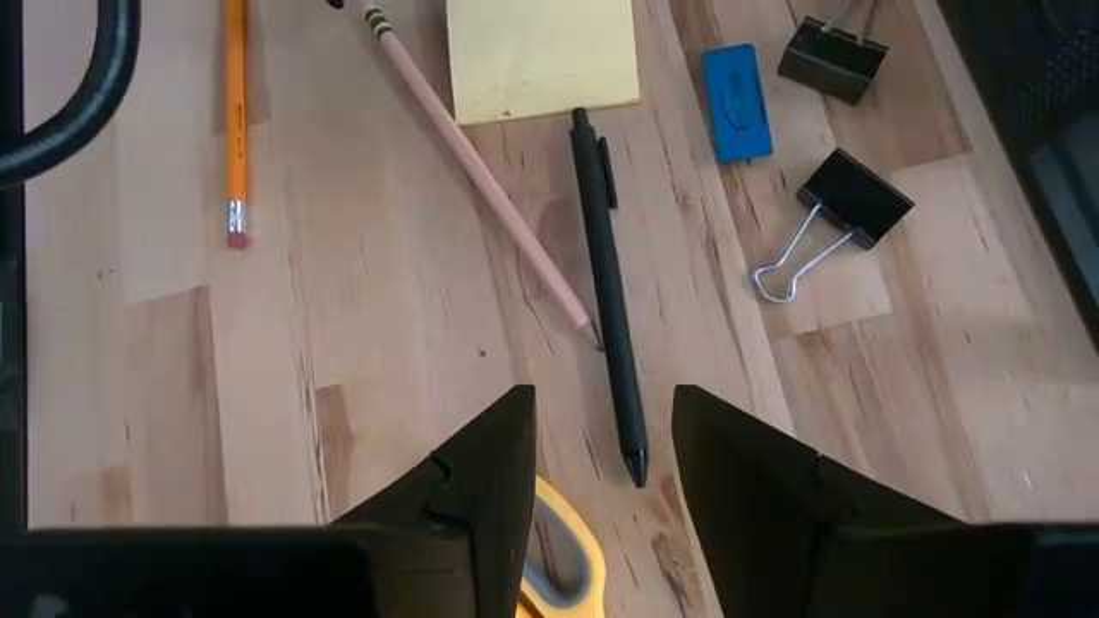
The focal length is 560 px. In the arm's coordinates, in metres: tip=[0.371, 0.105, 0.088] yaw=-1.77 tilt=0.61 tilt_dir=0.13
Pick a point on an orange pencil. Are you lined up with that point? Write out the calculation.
Orange pencil: pixel (237, 157)
Going straight down, the gripper lands at: (646, 416)
Gap right in the picture ~ -0.176 m
Gap up in the picture ~ 0.112 m
Picture right, in the arm's axes = (cos(yaw), sin(yaw)) = (cos(-1.77), sin(-1.77)) = (-0.198, -0.980)
Picture up, in the arm's axes = (-sin(yaw), cos(yaw)) = (0.980, -0.198)
Move = gap right * picture right + gap up * picture up = -0.176 * (-0.198, -0.980) + 0.112 * (0.980, -0.198) = (0.145, 0.150) m
New position = tip + move = (0.371, 0.105) + (0.145, 0.150) = (0.516, 0.255) m
Distance to move = sqrt(0.145**2 + 0.150**2) = 0.209 m
Lined up (within 0.02 m)? 0.209 >= 0.02, so no
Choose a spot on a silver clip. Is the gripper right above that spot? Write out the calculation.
Silver clip: pixel (761, 272)
Going straight down, the gripper lands at: (646, 416)
Gap right in the picture ~ 0.043 m
Gap up in the picture ~ 0.051 m
Picture right, in the arm's axes = (cos(yaw), sin(yaw)) = (cos(-1.77), sin(-1.77)) = (-0.198, -0.980)
Picture up, in the arm's axes = (-sin(yaw), cos(yaw)) = (0.980, -0.198)
Move = gap right * picture right + gap up * picture up = 0.043 * (-0.198, -0.980) + 0.051 * (0.980, -0.198) = (0.041, -0.052) m
New position = tip + move = (0.371, 0.105) + (0.041, -0.052) = (0.412, 0.053) m
Distance to move = sqrt(0.041**2 + (-0.052)**2) = 0.066 m
Lined up (within 0.02 m)? 0.066 >= 0.02, so no
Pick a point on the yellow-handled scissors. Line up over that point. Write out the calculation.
Yellow-handled scissors: pixel (552, 505)
Going straight down, the gripper lands at: (646, 416)
Gap right in the picture ~ -0.033 m
Gap up in the picture ~ -0.031 m
Picture right, in the arm's axes = (cos(yaw), sin(yaw)) = (cos(-1.77), sin(-1.77)) = (-0.198, -0.980)
Picture up, in the arm's axes = (-sin(yaw), cos(yaw)) = (0.980, -0.198)
Move = gap right * picture right + gap up * picture up = -0.033 * (-0.198, -0.980) + (-0.031) * (0.980, -0.198) = (-0.024, 0.038) m
New position = tip + move = (0.371, 0.105) + (-0.024, 0.038) = (0.347, 0.143) m
Distance to move = sqrt((-0.024)**2 + 0.038**2) = 0.045 m
Lined up before the move (within 0.02 m)? 0.045 >= 0.02, so no
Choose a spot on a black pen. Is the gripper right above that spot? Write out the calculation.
Black pen: pixel (589, 146)
Going straight down, the gripper lands at: (646, 416)
Gap right in the picture ~ -0.019 m
Gap up in the picture ~ 0.102 m
Picture right, in the arm's axes = (cos(yaw), sin(yaw)) = (cos(-1.77), sin(-1.77)) = (-0.198, -0.980)
Picture up, in the arm's axes = (-sin(yaw), cos(yaw)) = (0.980, -0.198)
Move = gap right * picture right + gap up * picture up = -0.019 * (-0.198, -0.980) + 0.102 * (0.980, -0.198) = (0.104, -0.002) m
New position = tip + move = (0.371, 0.105) + (0.104, -0.002) = (0.475, 0.103) m
Distance to move = sqrt(0.104**2 + (-0.002)**2) = 0.104 m
Lined up (within 0.02 m)? 0.104 >= 0.02, so no
